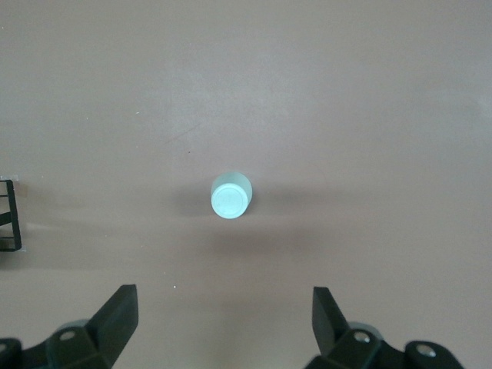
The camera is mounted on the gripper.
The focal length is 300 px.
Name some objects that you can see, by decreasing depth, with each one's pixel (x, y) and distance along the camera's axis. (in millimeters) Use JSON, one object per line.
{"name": "black frame", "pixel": [11, 217], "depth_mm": 532}
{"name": "light blue cup", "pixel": [231, 193], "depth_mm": 451}

